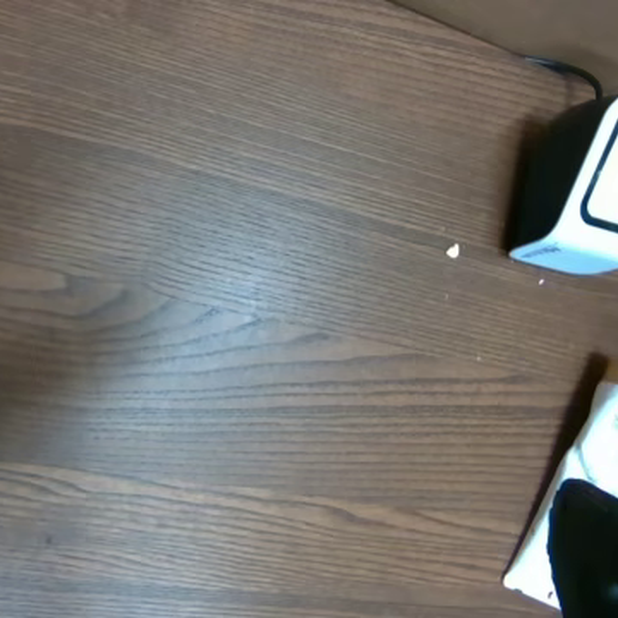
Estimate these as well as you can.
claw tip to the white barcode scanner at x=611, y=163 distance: 404mm
